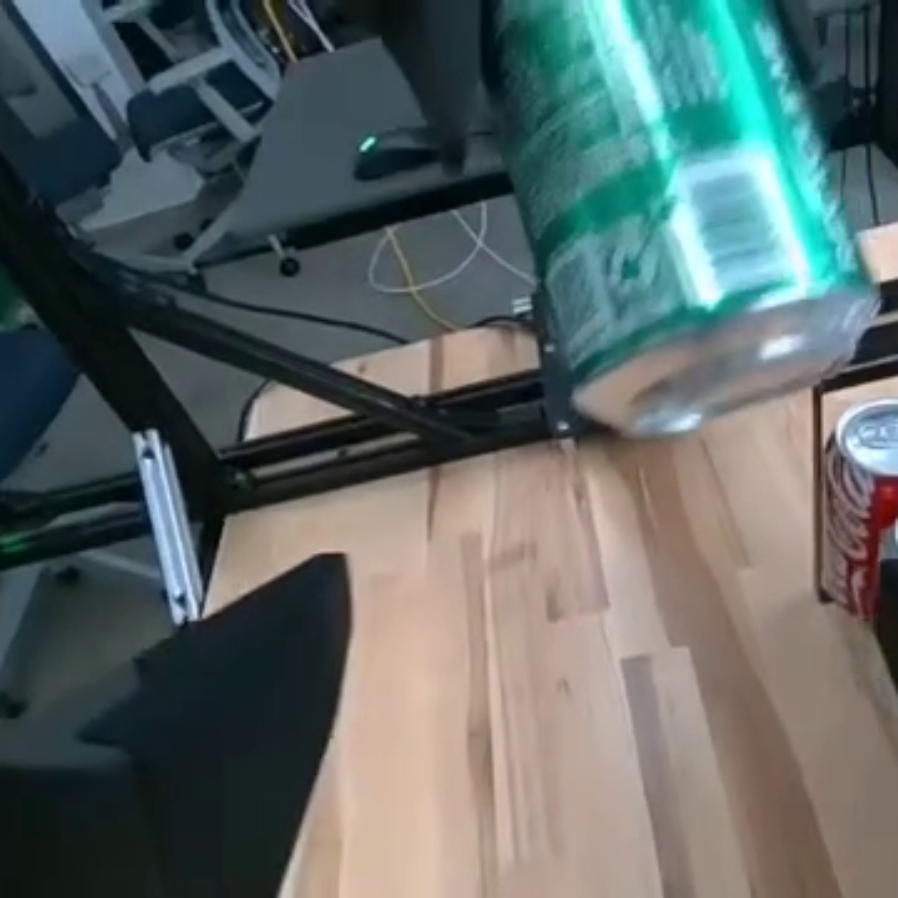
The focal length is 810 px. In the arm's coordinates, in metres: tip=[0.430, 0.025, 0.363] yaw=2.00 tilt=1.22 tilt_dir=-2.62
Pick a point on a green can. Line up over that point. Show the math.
Green can: pixel (699, 263)
Going straight down, the gripper lands: below the image
Error right in the image: about 0.017 m
Error up in the image: about 0.056 m
Image right, in the arm's axes = (cos(yaw), sin(yaw)) = (cos(2.00), sin(2.00)) = (-0.416, 0.909)
Image up, in the arm's axes = (-sin(yaw), cos(yaw)) = (-0.909, -0.416)
Move = error right * image right + error up * image up = 0.017 * (-0.416, 0.909) + 0.056 * (-0.909, -0.416) = (-0.058, -0.008) m
Goal = tip + move = (0.430, 0.025) + (-0.058, -0.008) = (0.372, 0.017) m
Distance to move = sqrt((-0.058)^2 + (-0.008)^2) = 0.059 m
Lined up before moving (within 0.02 m)? 0.059 >= 0.02, so no
